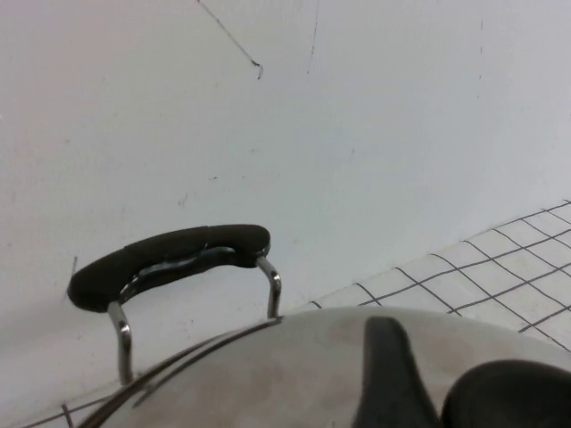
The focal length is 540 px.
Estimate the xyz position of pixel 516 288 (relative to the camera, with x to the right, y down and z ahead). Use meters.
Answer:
(0.209, 0.060, 0.486)

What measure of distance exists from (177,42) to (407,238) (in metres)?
0.27

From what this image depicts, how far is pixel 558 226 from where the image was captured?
1.952 feet

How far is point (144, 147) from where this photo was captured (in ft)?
1.03

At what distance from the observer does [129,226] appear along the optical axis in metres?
0.33

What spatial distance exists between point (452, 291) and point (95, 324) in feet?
0.98

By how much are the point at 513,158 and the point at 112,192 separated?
1.232 ft

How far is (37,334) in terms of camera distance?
323 millimetres

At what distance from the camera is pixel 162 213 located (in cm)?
33.9

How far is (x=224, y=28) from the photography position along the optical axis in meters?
0.31

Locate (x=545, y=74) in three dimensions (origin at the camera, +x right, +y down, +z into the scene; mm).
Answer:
(230, -129, 474)

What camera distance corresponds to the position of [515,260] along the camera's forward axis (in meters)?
0.53

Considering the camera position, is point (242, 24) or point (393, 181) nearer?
point (242, 24)

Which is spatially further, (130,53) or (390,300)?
(390,300)

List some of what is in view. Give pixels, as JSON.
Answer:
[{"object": "knob", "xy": [510, 398]}]

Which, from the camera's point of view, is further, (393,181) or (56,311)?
(393,181)

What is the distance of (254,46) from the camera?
32.5cm

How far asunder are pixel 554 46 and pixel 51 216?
16.56 inches
